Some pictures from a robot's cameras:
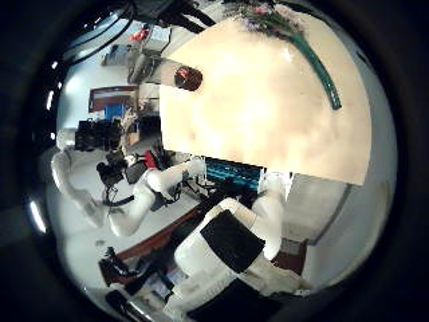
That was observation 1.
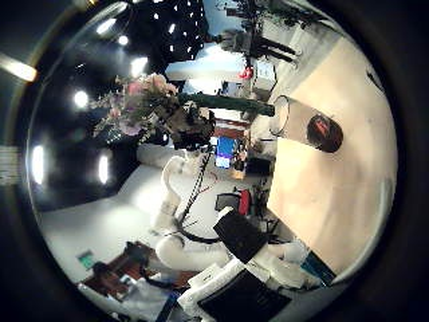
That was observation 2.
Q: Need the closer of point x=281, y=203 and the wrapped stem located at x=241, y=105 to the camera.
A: The nearer one is the wrapped stem located at x=241, y=105.
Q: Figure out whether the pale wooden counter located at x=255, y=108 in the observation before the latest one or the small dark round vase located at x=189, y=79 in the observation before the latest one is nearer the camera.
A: That's the pale wooden counter.
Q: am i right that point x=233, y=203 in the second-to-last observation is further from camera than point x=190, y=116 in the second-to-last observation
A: no
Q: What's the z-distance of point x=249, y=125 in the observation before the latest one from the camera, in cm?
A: Roughly 35.0cm from the viewpoint.
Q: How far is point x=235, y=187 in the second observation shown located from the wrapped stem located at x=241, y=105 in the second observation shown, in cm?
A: My estimate is 208.2cm.
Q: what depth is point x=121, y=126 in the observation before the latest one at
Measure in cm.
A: 22.8cm from the camera.
